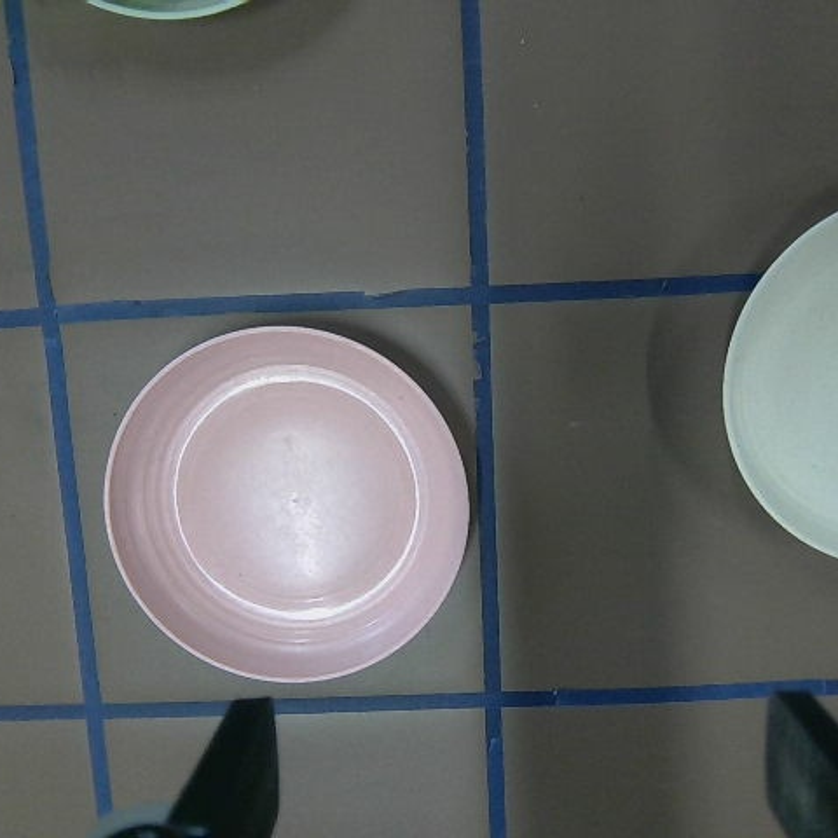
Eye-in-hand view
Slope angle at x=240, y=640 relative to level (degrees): 29
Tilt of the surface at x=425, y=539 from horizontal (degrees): 20
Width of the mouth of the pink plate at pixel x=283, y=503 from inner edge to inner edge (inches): 8
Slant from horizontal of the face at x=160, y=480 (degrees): 22
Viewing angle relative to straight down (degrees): 9
